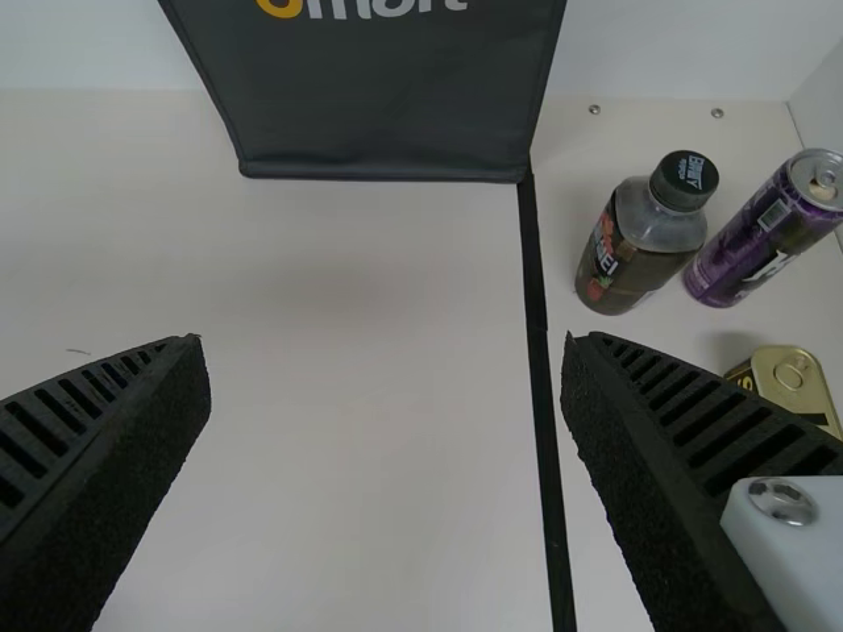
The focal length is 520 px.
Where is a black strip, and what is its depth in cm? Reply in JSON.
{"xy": [531, 249], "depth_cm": 51.2}
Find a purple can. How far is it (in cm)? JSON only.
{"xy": [797, 207], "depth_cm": 36.1}
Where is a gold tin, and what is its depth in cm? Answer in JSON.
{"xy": [783, 374], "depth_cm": 40.4}
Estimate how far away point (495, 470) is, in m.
0.421
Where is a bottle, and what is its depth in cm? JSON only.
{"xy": [648, 233], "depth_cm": 37.2}
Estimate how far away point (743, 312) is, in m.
0.487
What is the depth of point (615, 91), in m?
0.599
